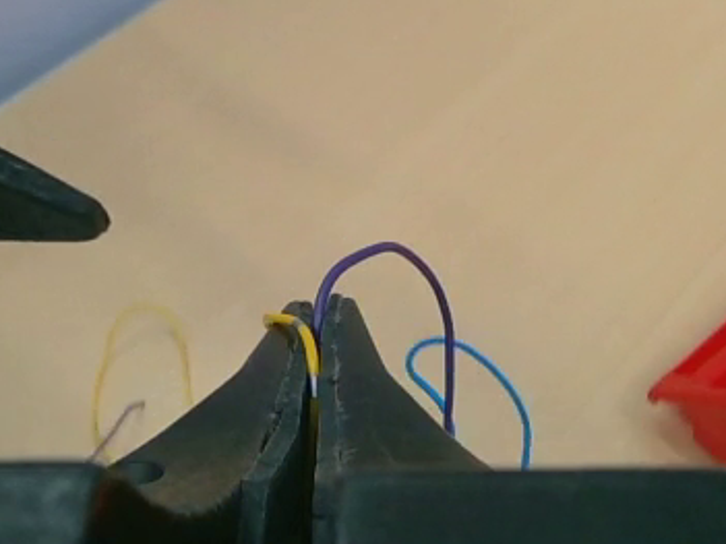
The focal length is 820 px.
the spot at pixel 195,158 distance from lens (cm):
59.0
depth of the spot at pixel 642,96 (cm):
56.0
the spot at pixel 305,212 depth from viewpoint (cm):
54.6
distance from camera to the spot at pixel 584,187 (cm):
52.3
